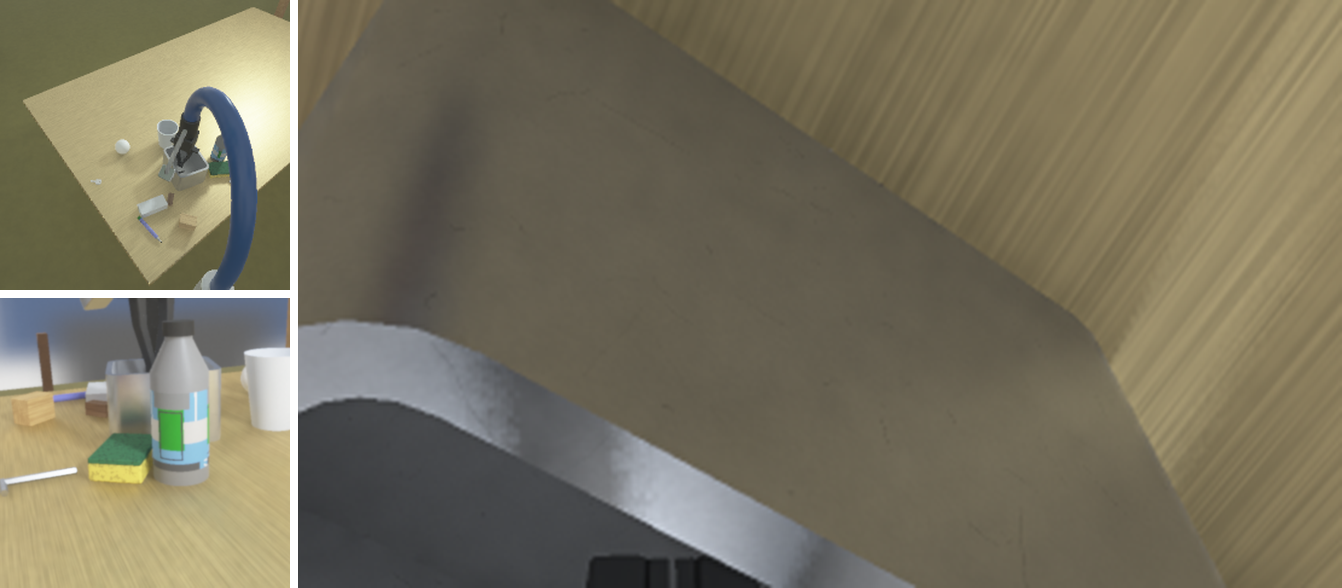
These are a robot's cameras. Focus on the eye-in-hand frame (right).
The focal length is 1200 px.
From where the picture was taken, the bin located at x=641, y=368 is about 107 mm away.
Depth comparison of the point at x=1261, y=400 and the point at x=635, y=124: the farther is the point at x=1261, y=400.
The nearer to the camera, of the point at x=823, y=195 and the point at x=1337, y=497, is the point at x=823, y=195.
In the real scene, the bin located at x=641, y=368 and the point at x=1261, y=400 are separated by 155 mm, point to point.
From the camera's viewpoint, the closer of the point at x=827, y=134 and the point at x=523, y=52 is the point at x=523, y=52.
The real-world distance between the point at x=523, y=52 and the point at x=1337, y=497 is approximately 184 mm.
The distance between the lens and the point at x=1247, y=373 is 224 mm.
